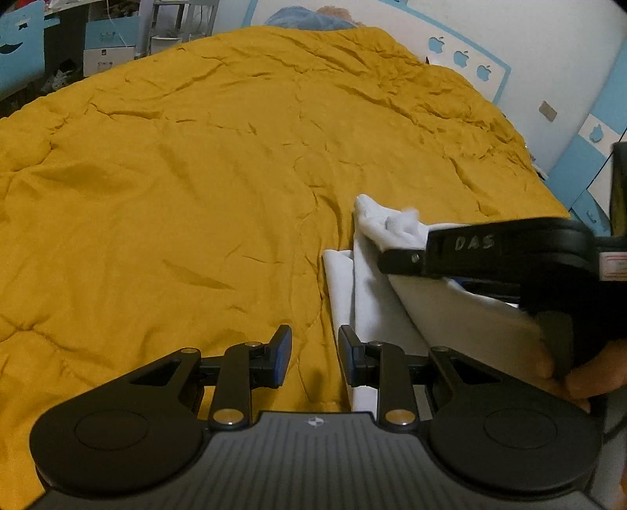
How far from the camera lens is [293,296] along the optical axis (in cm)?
22.5

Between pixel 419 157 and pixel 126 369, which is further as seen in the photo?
pixel 419 157

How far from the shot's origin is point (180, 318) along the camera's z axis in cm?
17.7

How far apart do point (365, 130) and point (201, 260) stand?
453mm

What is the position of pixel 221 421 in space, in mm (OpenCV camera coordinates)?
(-22, 37, 59)

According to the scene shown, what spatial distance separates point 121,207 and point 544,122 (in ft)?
7.910

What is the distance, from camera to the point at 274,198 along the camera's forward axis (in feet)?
0.956

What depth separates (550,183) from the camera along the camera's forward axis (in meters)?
1.675

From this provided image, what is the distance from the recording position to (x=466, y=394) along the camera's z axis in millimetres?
65

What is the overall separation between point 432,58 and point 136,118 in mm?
1679

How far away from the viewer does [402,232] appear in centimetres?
22.8

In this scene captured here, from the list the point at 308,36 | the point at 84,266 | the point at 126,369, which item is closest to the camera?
the point at 126,369

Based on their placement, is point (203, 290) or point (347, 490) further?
point (203, 290)

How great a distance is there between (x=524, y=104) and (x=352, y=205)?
2019 mm

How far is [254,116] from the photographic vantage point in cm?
41.9

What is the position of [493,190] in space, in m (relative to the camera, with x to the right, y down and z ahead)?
(0.401, -0.160, 0.558)

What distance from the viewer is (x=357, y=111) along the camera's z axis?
617 mm

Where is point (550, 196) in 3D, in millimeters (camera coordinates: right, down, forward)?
(954, -264, 880)

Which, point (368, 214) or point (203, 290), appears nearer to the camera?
point (203, 290)

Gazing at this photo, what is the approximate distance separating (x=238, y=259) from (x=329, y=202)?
138 millimetres

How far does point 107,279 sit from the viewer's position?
0.170m

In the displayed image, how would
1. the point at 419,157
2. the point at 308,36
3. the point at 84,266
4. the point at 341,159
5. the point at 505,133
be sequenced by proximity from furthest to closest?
the point at 505,133, the point at 308,36, the point at 419,157, the point at 341,159, the point at 84,266

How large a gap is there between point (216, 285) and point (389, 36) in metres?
1.406
